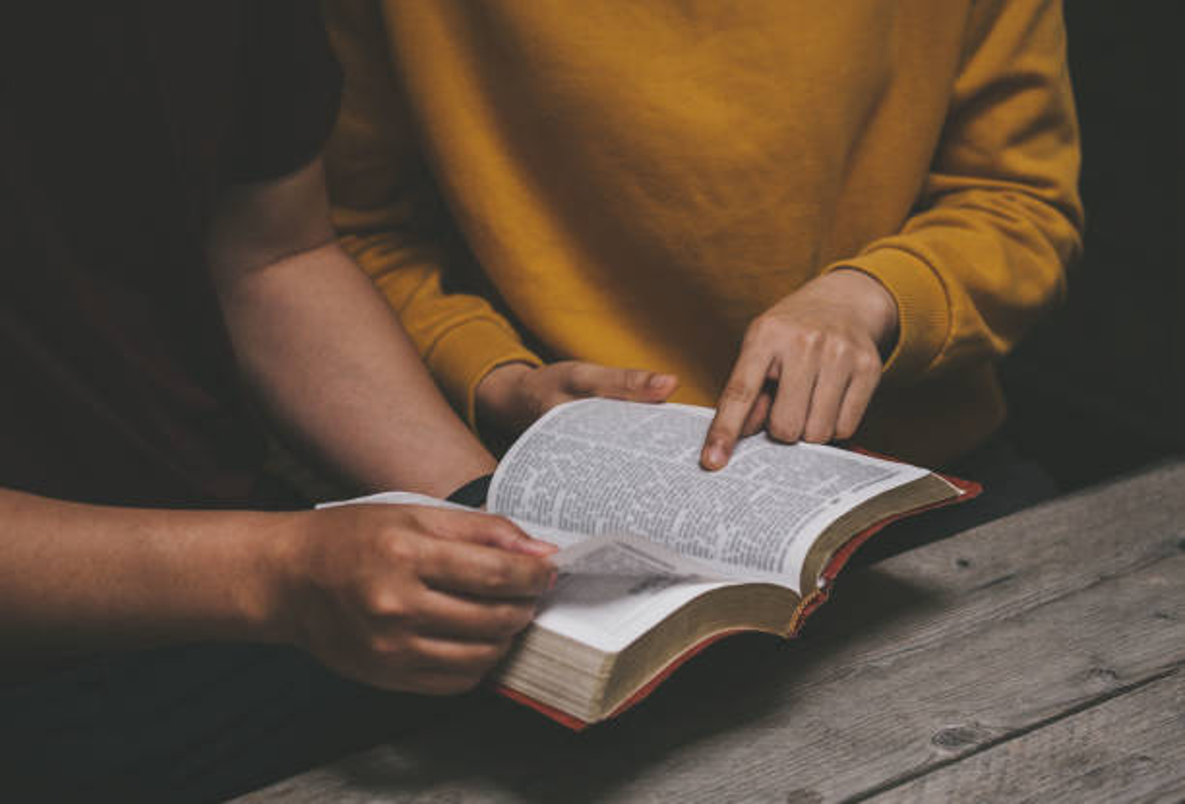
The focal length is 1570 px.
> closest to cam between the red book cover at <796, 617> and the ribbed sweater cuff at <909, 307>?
The red book cover
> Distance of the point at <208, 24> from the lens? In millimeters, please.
Around 907 millimeters
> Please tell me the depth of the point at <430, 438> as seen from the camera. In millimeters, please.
Around 994 millimeters
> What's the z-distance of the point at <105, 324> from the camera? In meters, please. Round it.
Around 0.87 meters
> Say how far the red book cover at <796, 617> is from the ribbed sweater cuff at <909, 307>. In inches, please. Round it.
Around 12 inches
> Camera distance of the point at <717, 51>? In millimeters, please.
Around 1057 millimeters
